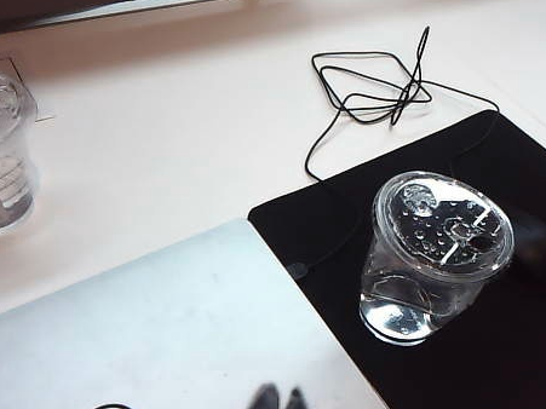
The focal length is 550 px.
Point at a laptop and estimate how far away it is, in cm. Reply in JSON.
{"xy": [125, 374], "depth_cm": 36.6}
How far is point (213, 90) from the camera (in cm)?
61.6
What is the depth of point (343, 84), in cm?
67.0
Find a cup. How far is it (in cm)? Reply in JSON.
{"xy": [442, 243], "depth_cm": 35.8}
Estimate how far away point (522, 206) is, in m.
0.57
